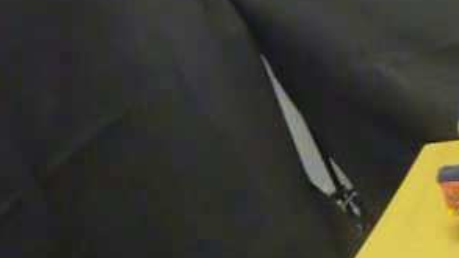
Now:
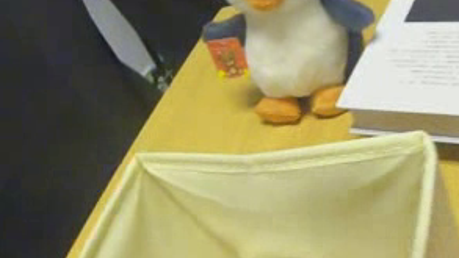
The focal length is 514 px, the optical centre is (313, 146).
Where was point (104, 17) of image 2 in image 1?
[302, 142]
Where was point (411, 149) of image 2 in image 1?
out of view
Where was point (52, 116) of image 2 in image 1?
[256, 228]
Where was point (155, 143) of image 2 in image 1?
out of view
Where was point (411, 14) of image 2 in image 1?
out of view
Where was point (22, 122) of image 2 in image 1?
[228, 232]
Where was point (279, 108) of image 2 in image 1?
out of view
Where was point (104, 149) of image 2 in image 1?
out of view
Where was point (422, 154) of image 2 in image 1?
out of view
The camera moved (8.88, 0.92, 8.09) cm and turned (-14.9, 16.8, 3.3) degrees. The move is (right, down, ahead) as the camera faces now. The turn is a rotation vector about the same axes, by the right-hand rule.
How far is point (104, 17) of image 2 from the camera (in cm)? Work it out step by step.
Same point in image 1: (302, 142)
Lens distortion: too large to triangulate
Estimated depth ≈ 103.8 cm
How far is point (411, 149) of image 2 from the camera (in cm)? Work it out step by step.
Same point in image 1: out of view, so can't triangulate
Estimated depth ≈ 24.5 cm
